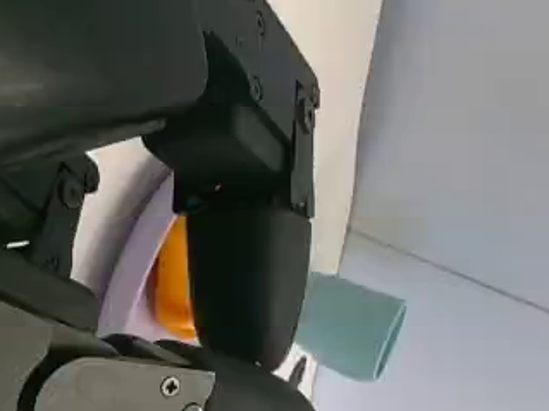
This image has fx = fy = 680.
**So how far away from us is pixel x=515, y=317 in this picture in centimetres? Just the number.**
66.6

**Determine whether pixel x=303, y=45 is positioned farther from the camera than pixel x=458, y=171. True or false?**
false

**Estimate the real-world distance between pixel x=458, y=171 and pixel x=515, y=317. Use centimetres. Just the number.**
15.9

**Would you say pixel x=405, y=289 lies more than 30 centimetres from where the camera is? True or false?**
true

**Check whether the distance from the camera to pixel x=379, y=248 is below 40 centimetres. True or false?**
false

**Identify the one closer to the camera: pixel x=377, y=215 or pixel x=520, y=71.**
pixel x=520, y=71

